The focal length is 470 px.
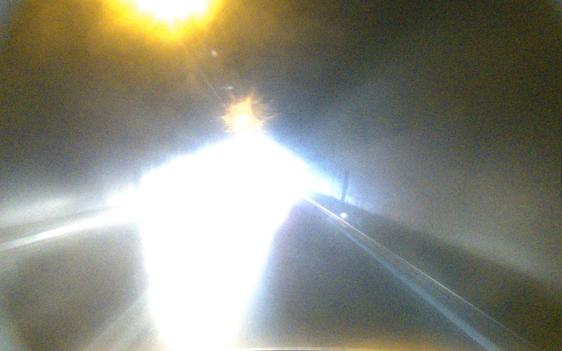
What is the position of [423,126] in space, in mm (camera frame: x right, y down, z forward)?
(3406, -1091, 11657)

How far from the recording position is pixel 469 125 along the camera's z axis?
8.95m

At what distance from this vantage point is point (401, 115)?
1341 centimetres

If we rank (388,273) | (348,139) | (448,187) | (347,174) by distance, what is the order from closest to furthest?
(388,273) < (448,187) < (348,139) < (347,174)

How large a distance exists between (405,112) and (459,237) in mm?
4957

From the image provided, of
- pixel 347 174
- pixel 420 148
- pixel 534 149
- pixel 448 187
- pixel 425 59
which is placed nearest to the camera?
pixel 534 149

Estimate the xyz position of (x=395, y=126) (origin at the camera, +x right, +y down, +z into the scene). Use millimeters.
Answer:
(3336, -1353, 14391)

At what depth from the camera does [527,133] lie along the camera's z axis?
6931mm

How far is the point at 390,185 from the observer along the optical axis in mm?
15064

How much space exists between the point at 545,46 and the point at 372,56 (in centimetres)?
798

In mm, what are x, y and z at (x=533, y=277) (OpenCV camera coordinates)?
(3385, 1359, 6447)

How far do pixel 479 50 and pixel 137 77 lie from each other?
1236 centimetres

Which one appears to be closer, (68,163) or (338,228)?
(338,228)

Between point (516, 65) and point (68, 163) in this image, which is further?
point (68, 163)

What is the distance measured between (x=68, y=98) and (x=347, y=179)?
554 inches

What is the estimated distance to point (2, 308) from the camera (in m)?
4.18

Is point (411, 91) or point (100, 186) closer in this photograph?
point (411, 91)

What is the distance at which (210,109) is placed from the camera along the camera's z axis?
2721 cm

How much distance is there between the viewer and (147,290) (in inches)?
243

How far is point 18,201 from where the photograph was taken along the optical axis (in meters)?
4.36

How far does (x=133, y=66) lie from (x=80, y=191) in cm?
448

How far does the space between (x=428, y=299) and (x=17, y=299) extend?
4.70m

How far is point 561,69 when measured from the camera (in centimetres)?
610
